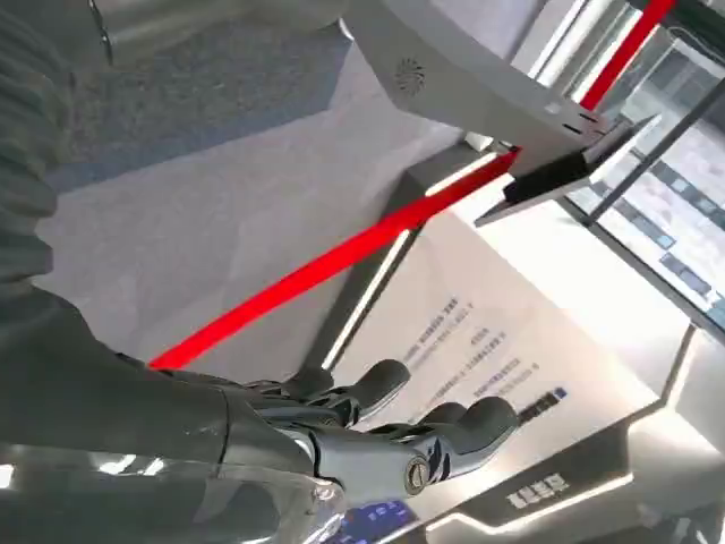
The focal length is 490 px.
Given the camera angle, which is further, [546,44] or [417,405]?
[417,405]

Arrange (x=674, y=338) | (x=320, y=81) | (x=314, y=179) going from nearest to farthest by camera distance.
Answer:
1. (x=320, y=81)
2. (x=314, y=179)
3. (x=674, y=338)

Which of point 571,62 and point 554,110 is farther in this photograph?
point 571,62

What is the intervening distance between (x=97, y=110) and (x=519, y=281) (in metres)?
2.569

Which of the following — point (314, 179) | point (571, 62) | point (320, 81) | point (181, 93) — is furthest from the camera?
point (571, 62)

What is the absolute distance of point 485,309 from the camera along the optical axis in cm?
343.0

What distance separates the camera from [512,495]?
4020mm

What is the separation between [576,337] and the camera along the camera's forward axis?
3.056 meters

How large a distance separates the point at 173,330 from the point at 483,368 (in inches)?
87.32

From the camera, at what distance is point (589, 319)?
3.079 metres

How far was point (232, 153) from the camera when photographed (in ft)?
6.132

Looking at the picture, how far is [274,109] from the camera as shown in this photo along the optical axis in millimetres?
1847

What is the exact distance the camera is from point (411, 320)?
394.2cm

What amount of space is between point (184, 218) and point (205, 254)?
0.348 m

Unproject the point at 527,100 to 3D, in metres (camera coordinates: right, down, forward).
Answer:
(0.394, -0.410, 1.156)

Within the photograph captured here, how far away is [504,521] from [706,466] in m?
1.901

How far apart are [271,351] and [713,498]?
329.6 centimetres

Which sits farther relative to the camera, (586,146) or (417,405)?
(417,405)

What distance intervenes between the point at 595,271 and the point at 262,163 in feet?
8.259

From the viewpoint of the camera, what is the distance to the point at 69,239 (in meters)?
1.608

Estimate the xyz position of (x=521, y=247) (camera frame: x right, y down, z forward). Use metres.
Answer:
(1.089, -0.166, 3.311)

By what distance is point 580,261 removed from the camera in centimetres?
344.1

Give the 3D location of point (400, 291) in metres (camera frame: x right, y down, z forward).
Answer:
(0.304, 0.158, 3.898)
